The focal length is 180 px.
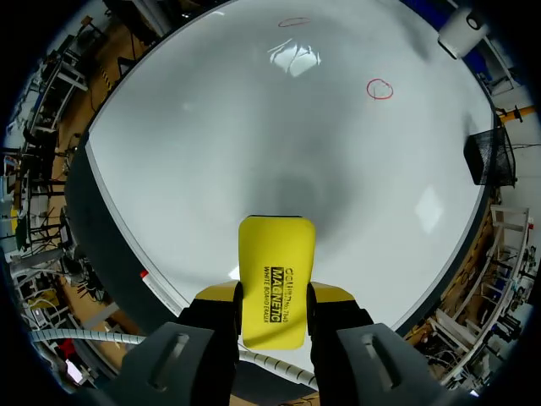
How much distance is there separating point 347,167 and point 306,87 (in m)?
0.10

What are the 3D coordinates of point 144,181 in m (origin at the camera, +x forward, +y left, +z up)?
(0.166, 0.152, 0.030)

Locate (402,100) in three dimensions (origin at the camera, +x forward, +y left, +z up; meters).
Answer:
(0.155, -0.166, 0.138)

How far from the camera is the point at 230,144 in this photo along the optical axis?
16.3 cm

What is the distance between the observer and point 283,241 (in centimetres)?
10.8

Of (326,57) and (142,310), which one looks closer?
(326,57)

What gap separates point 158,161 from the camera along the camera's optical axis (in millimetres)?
165

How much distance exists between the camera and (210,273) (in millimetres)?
170

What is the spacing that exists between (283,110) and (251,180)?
7.8 centimetres

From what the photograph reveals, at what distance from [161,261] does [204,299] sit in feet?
0.42

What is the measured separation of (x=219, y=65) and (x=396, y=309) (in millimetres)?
389

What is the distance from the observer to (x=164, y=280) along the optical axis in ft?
0.56

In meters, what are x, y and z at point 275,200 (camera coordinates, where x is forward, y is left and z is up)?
(0.165, 0.000, 0.006)

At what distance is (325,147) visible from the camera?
16.1 cm

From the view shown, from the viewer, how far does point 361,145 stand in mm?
160

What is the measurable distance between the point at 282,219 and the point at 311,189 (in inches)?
2.66

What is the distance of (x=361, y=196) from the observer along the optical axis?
16.3 cm

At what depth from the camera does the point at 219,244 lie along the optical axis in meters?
0.17

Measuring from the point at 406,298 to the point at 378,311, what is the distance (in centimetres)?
4.7
